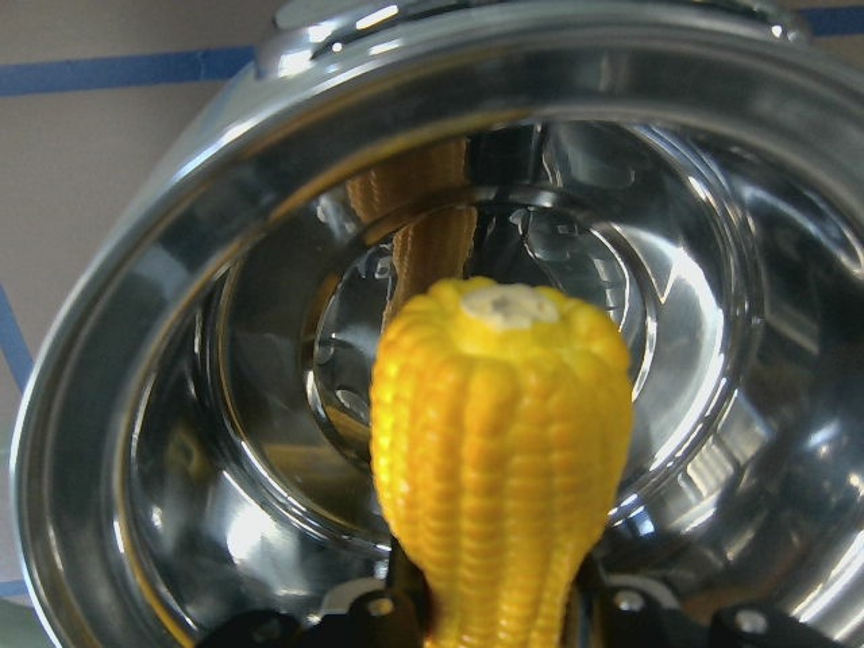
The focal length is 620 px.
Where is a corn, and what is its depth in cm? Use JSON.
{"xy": [502, 412], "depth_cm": 10.3}
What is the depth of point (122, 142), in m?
0.223
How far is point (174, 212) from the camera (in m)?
0.104
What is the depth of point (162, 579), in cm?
16.5
